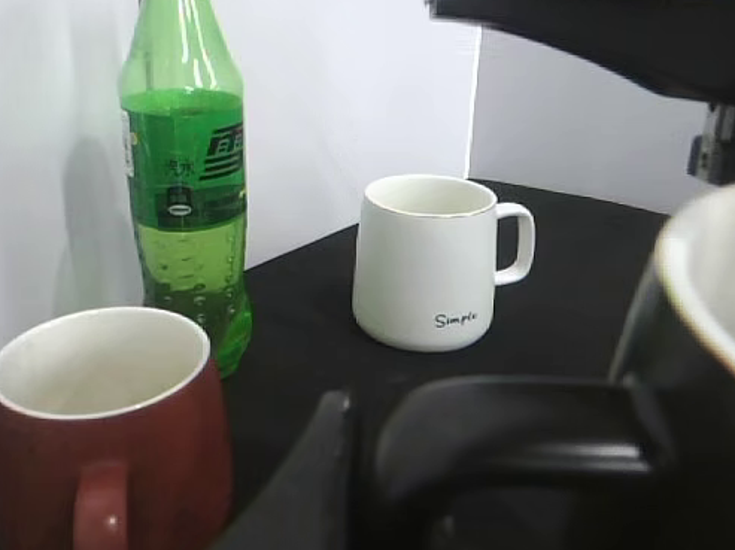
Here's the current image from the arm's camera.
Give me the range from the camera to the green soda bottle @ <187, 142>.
Approx. 35.6 cm.

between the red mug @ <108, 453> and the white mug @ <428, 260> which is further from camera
The white mug.

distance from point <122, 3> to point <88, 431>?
Approx. 28.1 cm.

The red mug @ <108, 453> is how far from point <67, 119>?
Approx. 23.7 cm.

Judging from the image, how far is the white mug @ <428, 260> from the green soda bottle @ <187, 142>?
Approx. 16.2 cm.

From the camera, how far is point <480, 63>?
Approx. 84.0 cm.

